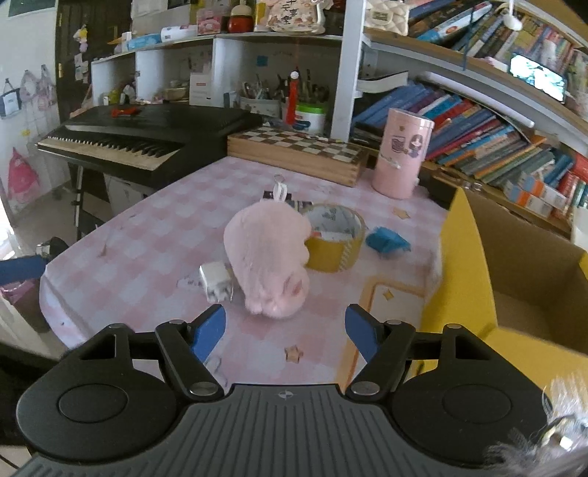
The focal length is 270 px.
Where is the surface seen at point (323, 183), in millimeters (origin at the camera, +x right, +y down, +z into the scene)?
(73, -115, 507)

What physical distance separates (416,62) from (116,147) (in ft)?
2.796

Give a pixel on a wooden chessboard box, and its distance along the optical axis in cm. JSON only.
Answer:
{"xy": [297, 155], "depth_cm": 51.6}

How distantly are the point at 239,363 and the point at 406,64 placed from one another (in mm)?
838

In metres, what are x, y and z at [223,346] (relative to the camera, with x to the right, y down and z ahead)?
(-0.053, 0.089, 0.222)

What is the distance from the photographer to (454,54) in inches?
15.47

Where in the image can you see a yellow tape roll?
(332, 237)

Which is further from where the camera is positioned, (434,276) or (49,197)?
(49,197)

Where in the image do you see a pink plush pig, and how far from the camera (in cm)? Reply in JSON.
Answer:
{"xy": [266, 257], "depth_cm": 22.6}

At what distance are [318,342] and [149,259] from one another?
0.214 metres

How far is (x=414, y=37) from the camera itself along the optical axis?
1.446 ft

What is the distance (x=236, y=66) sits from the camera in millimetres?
772

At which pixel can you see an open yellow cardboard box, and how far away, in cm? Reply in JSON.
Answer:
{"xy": [514, 279], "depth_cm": 27.4}

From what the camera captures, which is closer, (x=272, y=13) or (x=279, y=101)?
(x=272, y=13)

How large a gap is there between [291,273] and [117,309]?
0.179m

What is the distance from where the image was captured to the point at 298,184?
0.491m

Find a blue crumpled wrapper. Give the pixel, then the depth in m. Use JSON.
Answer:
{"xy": [386, 239], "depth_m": 0.335}

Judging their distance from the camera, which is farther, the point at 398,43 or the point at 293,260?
the point at 398,43

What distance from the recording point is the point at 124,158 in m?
0.534

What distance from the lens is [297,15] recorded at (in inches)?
18.32

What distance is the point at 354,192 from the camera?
0.489 metres

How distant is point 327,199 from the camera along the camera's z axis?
455mm

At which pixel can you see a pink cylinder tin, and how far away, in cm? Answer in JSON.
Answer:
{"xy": [400, 155], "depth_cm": 44.1}
